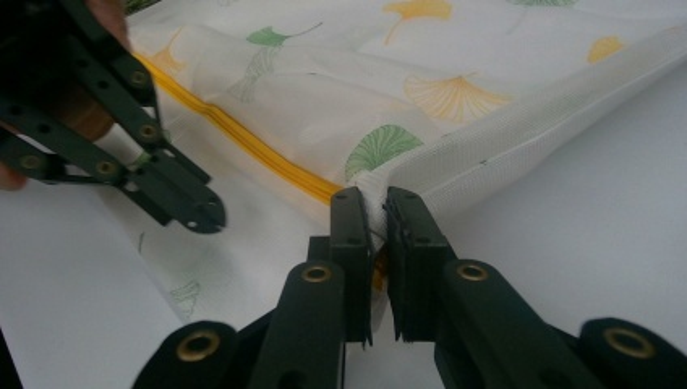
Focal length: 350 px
I'd like the distance from the camera to point (x=410, y=169). [cm] Round it. Answer in a sentence.
Answer: I'd say 12 cm.
Need depth of the zipper @ (x=268, y=162) from the camera. [cm] Round it. Tell me briefly.
Answer: 20 cm from the camera.
Find the distance between point (x=551, y=263) and the zipper @ (x=268, y=162). [cm] Round it. Tell me briefly.
Answer: Estimated: 15 cm.
What distance separates point (x=603, y=51) from point (x=576, y=243), in cm? Round it. Tell me briefly.
Answer: Roughly 15 cm in a straight line.
If I'm looking through this camera, how far away is point (x=576, y=243), in cm? Round it. Tell me briefly.
Answer: About 15 cm.
Is point (x=112, y=326) at a shallower depth than point (x=603, y=51)?
Answer: yes
Is it more than 29 cm from the camera to point (x=551, y=263)?
Answer: no
Please tell me the depth of point (x=289, y=284) as seen from the camera. [cm] Round it. Tell me briefly.
Answer: 7 cm.
